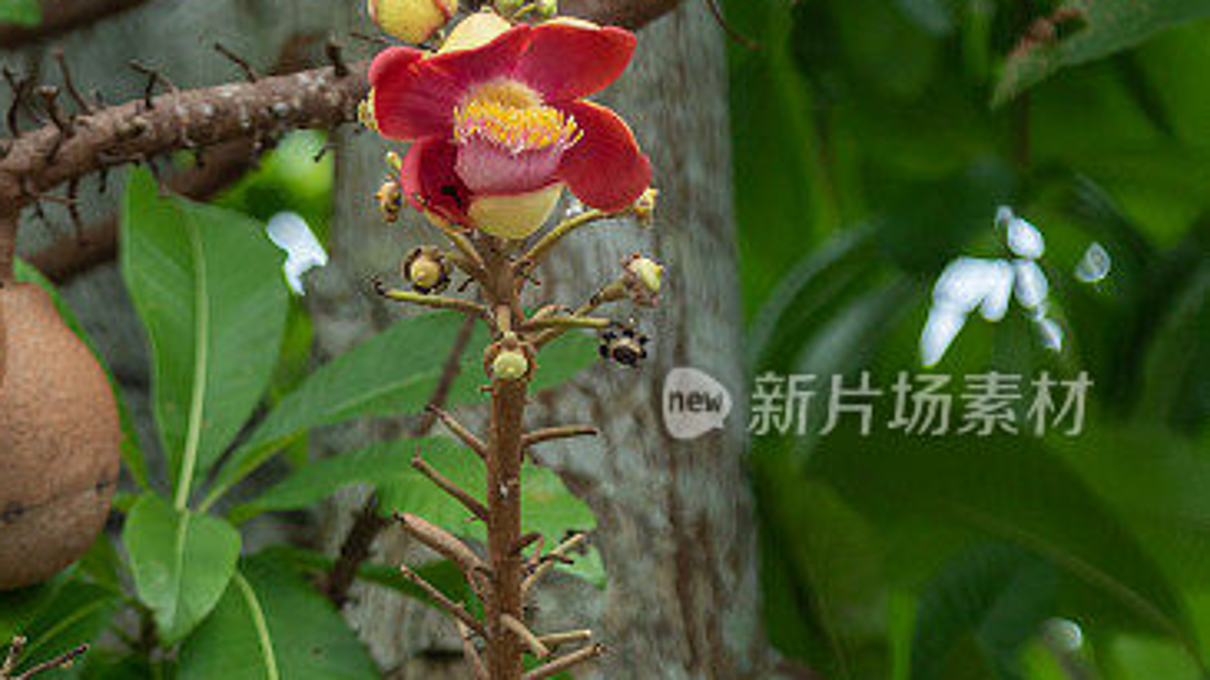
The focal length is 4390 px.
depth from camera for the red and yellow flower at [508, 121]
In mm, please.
~1278 mm
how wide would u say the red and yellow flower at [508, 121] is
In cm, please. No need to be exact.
~8 cm
